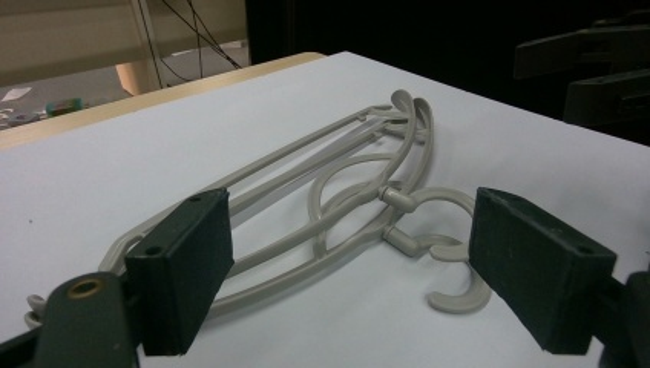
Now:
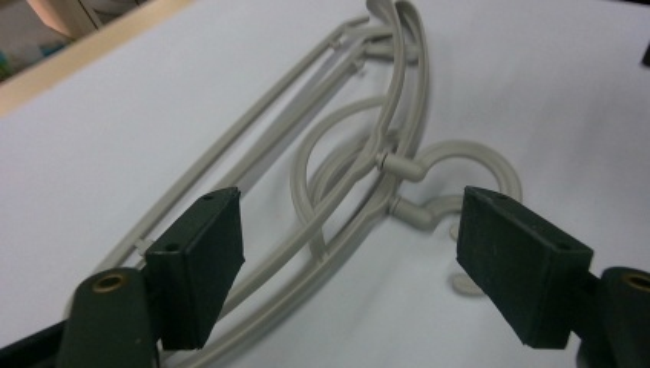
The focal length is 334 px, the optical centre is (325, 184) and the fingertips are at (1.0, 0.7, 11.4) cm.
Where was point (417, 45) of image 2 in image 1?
[426, 130]
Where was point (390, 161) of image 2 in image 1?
[389, 193]
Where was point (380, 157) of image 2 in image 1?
[382, 189]
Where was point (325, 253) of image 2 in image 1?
[325, 253]
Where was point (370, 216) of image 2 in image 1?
[367, 235]
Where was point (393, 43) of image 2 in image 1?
[407, 126]
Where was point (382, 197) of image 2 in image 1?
[380, 223]
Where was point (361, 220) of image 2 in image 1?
[359, 237]
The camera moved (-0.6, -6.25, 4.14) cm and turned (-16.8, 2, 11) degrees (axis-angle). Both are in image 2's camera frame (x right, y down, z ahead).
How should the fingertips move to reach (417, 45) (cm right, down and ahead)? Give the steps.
Match in image 1: (426, 130)
Lens distortion: small
Corrected for the turn = (426, 130) rotated by (16.8, -2, -11) degrees = (400, 3)
Parallax in y = 3 - 45 = -42 px
Pixels from centre = 3 - 184 = -181 px
Depth = (focal length * move down - pixels from centre * move ahead) / parallax = (334 * (-6.25) - (-181) * 4.14) / (-42) = (-2087.5 - (-749.34)) / (-42) = -1338.16 / (-42) = 31.9 cm
Right of the camera: about 8.9 cm
Down from the camera: about -13.4 cm
Offset = (right, down, depth) - fingertips = (8.9, -13.4, 31.9) - (1.0, 0.7, 11.4) = (7.9, -14.1, 20.5) cm
Between the fingers? no
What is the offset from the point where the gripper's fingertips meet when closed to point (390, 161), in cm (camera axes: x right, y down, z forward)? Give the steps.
Match in image 1: (389, 193)
Lens distortion: small
Corrected for the turn = (389, 193) rotated by (16.8, -2, -11) degrees = (370, 82)
Parallax in y = 82 - 161 = -79 px
Pixels from centre = 82 - 184 = -102 px
Depth = (focal length * move down - pixels from centre * move ahead) / parallax = (334 * (-6.25) - (-102) * 4.14) / (-79) = (-2087.5 - (-422.28)) / (-79) = -1665.22 / (-79) = 21.1 cm
Right of the camera = (x - centre x) * depth / focal length = (390 - 325) * 21.1 / 334 = 4.1 cm
Down from the camera = (y - centre y) * depth / focal length = (161 - 184) * 21.1 / 334 = -1.5 cm
Offset = (right, down, depth) - fingertips = (4.1, -1.5, 21.1) - (1.0, 0.7, 11.4) = (3.1, -2.2, 9.7) cm
Between the fingers? no
